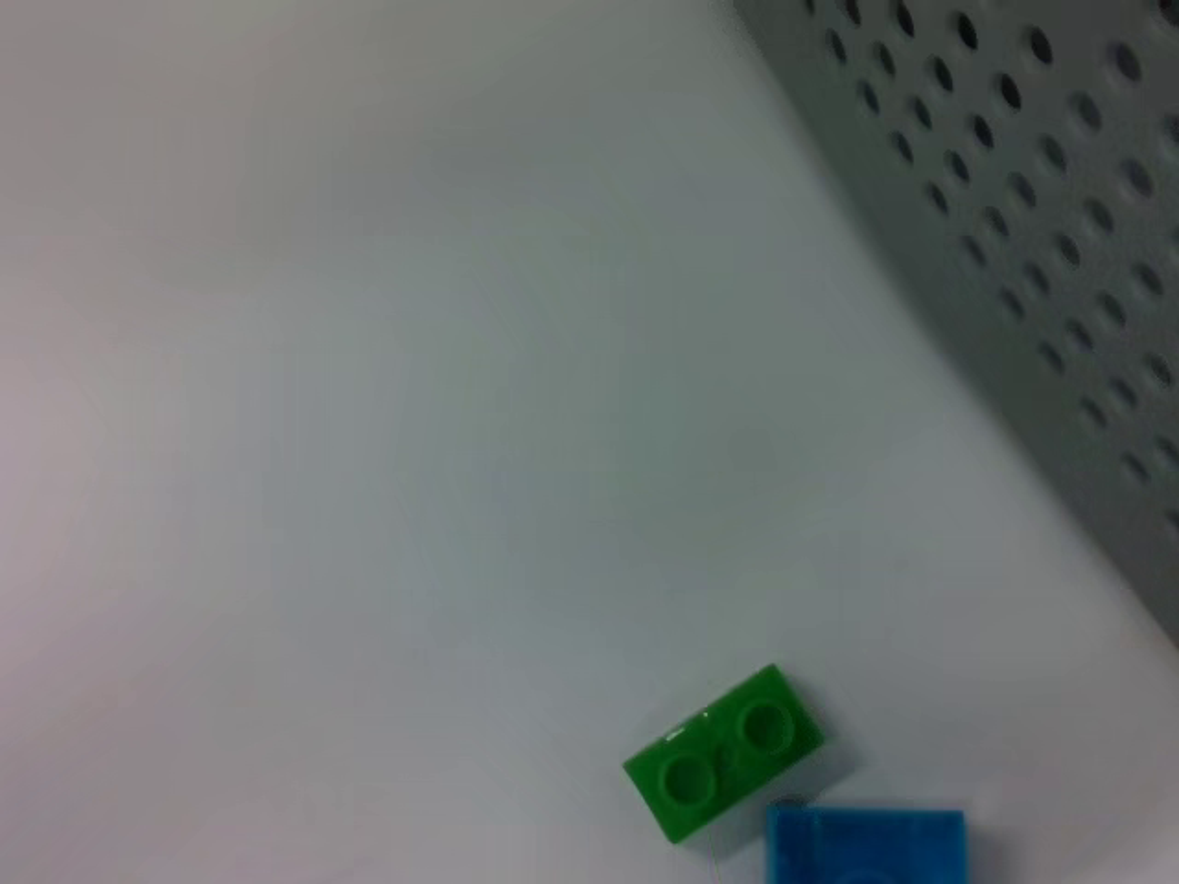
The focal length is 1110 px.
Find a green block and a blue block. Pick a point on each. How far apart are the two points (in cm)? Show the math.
Green block: at (713, 759), depth ≈ 19.4 cm
Blue block: at (820, 846), depth ≈ 19.0 cm
Difference across the image ≈ 2.2 cm
Depth difference = 19.4 - 19.0 = 0.4 cm
Total distance = √(difference across the image² + depth difference²) = √(2.2² + 0.4²) = 2.2 cm
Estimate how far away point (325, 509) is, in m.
0.207
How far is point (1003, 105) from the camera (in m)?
0.150
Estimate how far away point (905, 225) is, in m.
0.196
